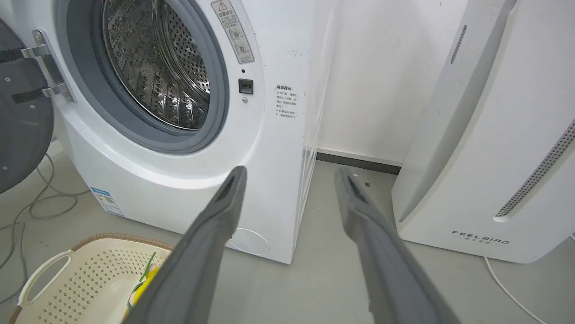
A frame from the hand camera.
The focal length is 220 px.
Prompt: how far away is point (272, 303) from point (479, 196)
Measure in cm. A rough figure will do. Reply in plain English.
Response: 55 cm or so.

Prompt: What's the distance to point (278, 77) from the camera position? Measure in cm. A rough figure will do. Reply in plain English.
Response: Point (278, 77) sits about 30 cm away.

Prompt: What's the camera depth reading for point (272, 303)? Measure in cm. A rough figure will do. Reply in plain English.
Response: It's about 53 cm away.

